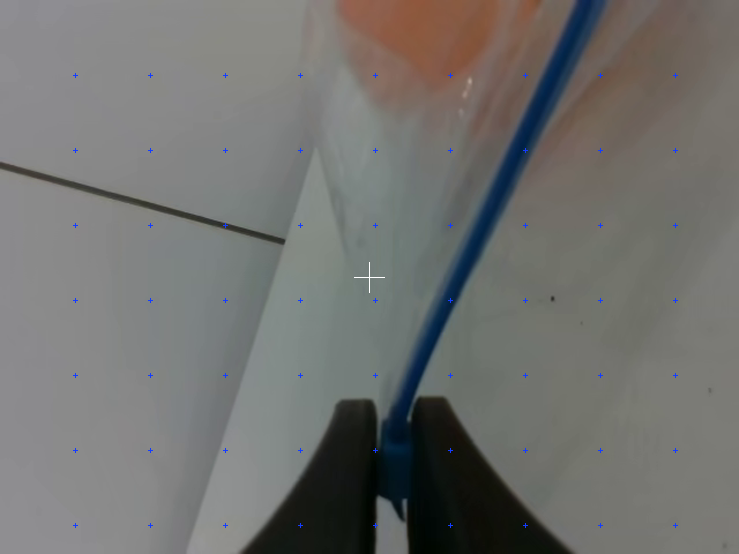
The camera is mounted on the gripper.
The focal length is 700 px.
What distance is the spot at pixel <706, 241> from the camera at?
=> 192 mm.
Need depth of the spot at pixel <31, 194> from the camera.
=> Roughly 442 mm from the viewpoint.
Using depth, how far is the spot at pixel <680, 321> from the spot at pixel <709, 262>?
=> ~18 mm
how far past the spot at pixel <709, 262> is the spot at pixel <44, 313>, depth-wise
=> Estimated 268 mm.
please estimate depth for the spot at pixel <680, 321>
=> About 194 mm.
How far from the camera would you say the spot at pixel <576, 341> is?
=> It's about 221 mm away.
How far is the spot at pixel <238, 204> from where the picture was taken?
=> The spot at pixel <238, 204> sits about 489 mm away.
